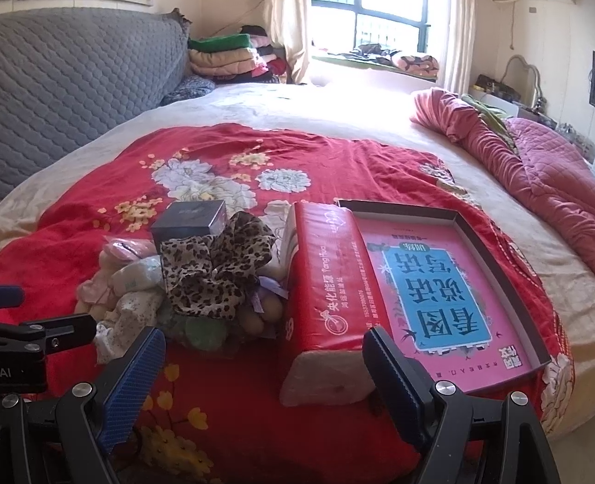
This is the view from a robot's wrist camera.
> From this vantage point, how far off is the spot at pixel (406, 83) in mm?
Approximately 2563 millimetres
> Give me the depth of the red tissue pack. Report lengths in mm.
Approximately 198 millimetres
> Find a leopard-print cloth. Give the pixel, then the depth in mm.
(210, 271), 221 millimetres
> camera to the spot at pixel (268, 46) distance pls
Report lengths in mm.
Approximately 2152 millimetres
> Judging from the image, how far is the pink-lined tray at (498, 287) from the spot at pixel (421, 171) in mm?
Approximately 403 millimetres
